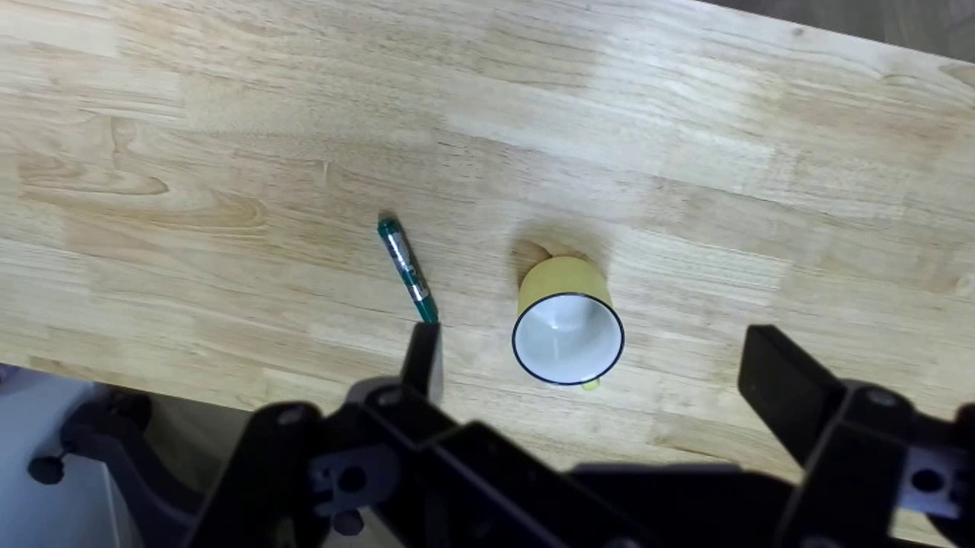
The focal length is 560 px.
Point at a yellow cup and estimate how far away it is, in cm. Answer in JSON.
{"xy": [567, 333], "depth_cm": 55.9}
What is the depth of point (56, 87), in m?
0.492
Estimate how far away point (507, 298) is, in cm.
56.4
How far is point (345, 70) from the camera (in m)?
0.468
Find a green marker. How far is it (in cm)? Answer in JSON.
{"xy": [391, 229], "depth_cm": 51.8}
